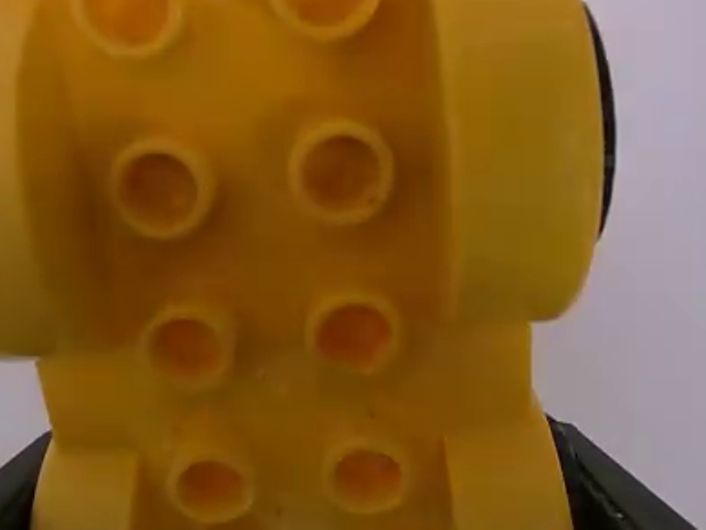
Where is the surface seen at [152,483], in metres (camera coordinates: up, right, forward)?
(-0.024, -0.022, 0.077)

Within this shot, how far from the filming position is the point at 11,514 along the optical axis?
71 millimetres

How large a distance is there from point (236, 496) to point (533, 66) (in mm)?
53

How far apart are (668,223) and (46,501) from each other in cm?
15.3

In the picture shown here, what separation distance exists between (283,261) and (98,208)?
18 millimetres

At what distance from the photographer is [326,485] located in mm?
77

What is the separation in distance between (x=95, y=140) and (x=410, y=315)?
0.03m

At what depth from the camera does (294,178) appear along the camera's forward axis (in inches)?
2.42

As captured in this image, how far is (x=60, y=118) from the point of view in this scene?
6.0 centimetres

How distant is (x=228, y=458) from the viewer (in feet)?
0.24

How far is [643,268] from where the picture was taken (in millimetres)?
180

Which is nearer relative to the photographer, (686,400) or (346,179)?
(346,179)

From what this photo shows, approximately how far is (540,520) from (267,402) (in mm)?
29

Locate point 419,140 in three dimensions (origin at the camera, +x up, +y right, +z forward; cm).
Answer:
(1.1, 0.6, 6.3)

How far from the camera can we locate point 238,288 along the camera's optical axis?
6.9 cm

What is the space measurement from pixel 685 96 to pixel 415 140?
0.13 m

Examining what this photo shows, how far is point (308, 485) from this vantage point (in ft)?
0.26

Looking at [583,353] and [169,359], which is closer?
[169,359]

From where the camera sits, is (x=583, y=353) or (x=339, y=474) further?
(x=583, y=353)

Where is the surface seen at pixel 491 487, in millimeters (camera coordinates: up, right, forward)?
(-22, 14, 73)

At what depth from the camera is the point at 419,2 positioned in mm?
60
